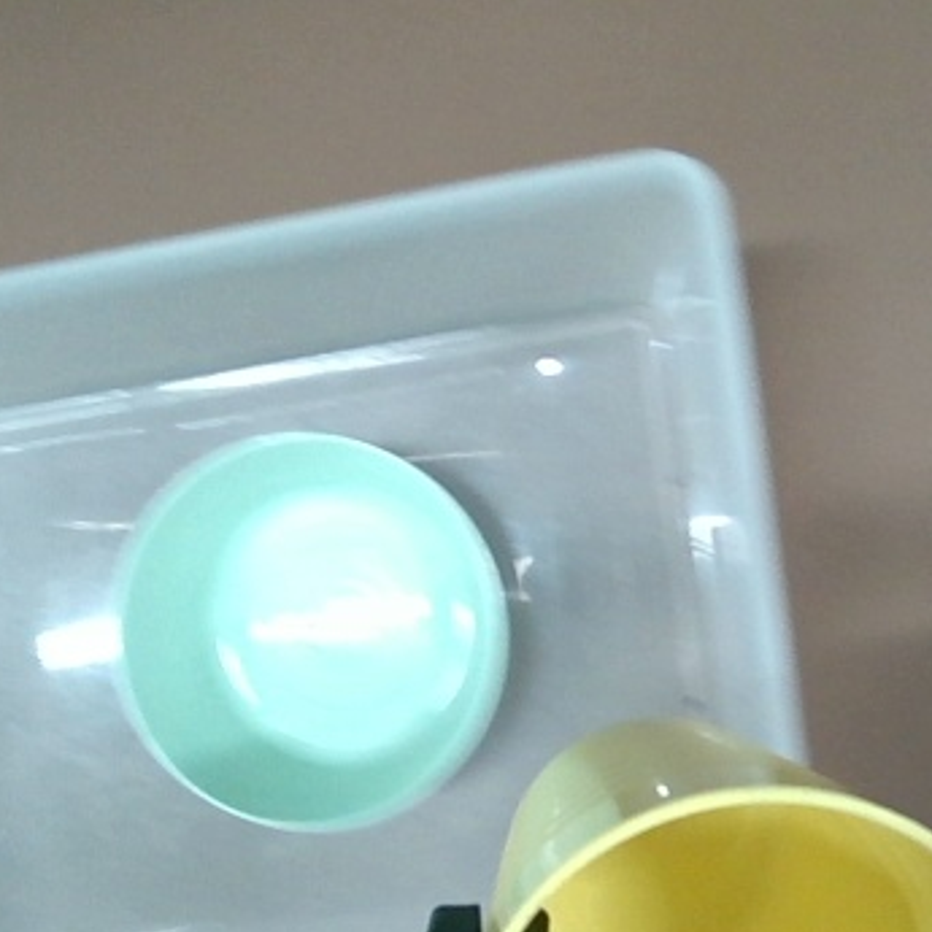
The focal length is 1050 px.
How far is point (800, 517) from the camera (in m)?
0.350
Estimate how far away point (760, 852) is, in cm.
20.7
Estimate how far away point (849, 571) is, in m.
0.350
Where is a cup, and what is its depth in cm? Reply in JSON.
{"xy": [312, 601], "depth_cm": 36.2}
